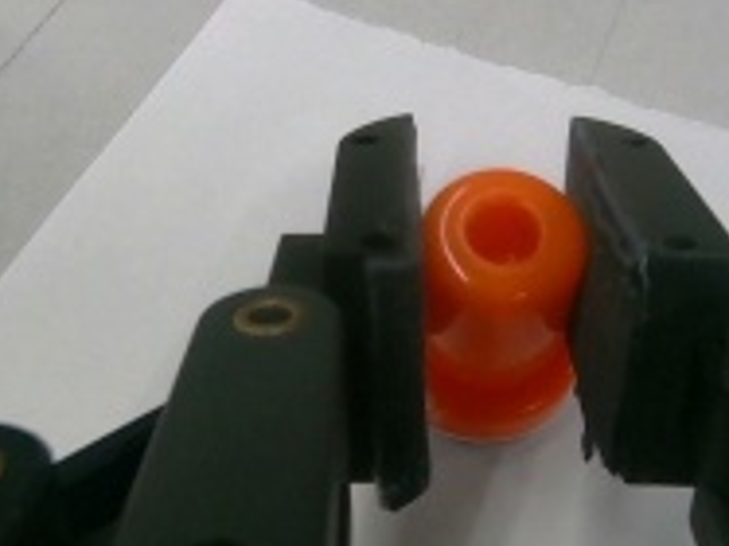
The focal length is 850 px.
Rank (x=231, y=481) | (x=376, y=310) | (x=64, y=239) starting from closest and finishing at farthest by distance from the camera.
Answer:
(x=231, y=481) → (x=376, y=310) → (x=64, y=239)

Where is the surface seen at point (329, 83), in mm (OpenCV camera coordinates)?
(-5, -31, 141)

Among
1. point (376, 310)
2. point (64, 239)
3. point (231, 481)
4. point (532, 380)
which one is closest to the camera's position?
point (231, 481)

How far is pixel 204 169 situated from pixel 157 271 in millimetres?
19

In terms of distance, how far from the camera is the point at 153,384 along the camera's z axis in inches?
4.56

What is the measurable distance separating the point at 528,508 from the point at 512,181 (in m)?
0.041

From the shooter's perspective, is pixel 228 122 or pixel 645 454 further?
pixel 228 122

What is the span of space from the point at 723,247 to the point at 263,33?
95mm

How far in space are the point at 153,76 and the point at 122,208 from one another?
1.05 inches

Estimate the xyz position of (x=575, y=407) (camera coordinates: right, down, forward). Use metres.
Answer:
(0.027, 0.017, 0.105)

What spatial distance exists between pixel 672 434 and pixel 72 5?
4.91 inches

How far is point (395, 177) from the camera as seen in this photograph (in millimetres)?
89

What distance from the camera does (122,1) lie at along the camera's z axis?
15.3 centimetres

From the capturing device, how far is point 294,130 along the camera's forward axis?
0.448ft

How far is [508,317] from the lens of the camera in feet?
0.310

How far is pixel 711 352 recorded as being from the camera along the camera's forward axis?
0.078 metres

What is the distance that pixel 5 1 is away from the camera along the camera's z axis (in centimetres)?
15.3

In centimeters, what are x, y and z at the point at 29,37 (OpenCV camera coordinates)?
(-5.7, -4.0, 14.9)

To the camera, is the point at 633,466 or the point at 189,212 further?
the point at 189,212

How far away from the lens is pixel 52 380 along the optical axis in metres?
0.117

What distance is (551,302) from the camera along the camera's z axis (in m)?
0.094

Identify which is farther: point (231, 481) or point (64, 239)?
point (64, 239)
